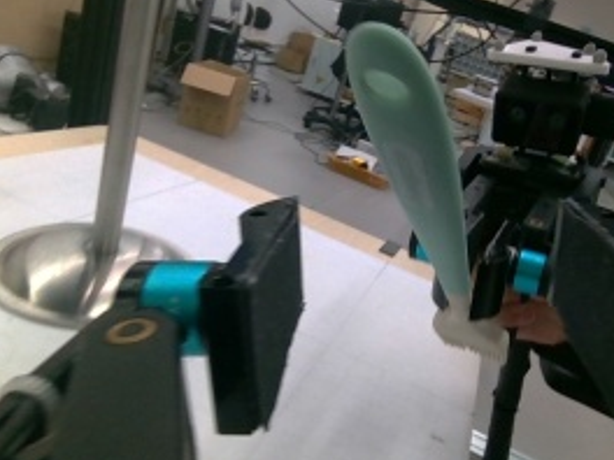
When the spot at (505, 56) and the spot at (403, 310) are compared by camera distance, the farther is the spot at (403, 310).
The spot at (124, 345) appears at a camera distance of 7 centimeters.
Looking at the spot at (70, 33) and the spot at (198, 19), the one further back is the spot at (198, 19).
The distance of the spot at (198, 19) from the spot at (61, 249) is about 345 centimeters.
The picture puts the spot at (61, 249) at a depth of 41 centimeters.
